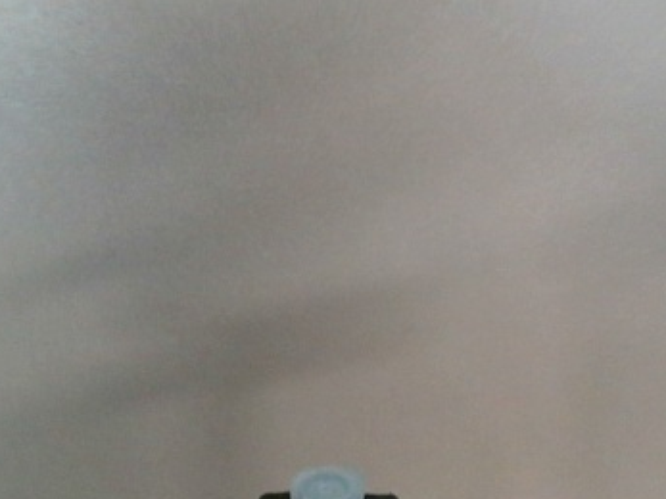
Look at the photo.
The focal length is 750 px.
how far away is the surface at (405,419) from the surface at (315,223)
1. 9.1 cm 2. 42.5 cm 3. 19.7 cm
1
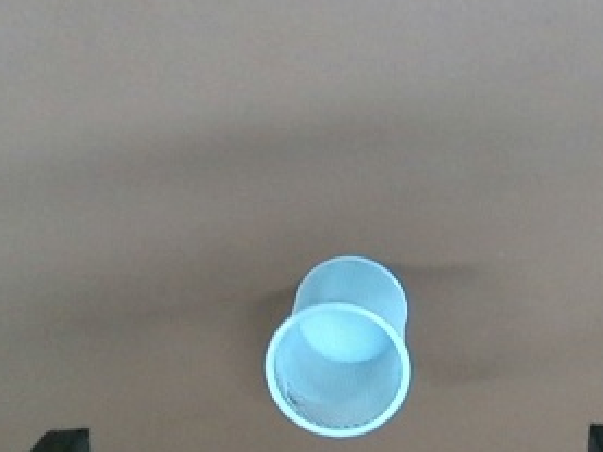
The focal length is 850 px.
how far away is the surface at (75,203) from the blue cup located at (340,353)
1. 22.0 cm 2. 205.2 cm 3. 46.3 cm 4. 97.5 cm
1
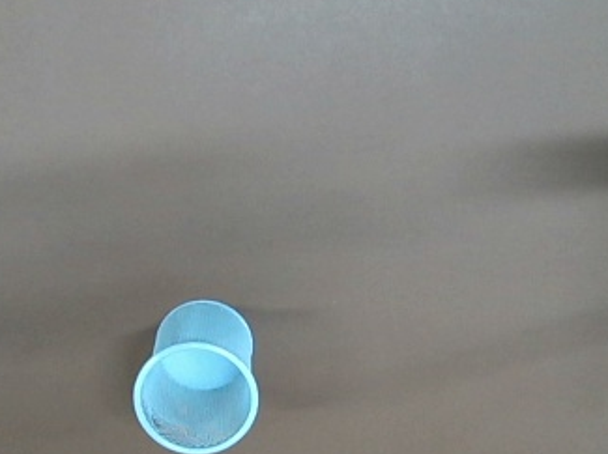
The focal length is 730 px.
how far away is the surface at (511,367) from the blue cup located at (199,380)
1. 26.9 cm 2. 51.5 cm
1
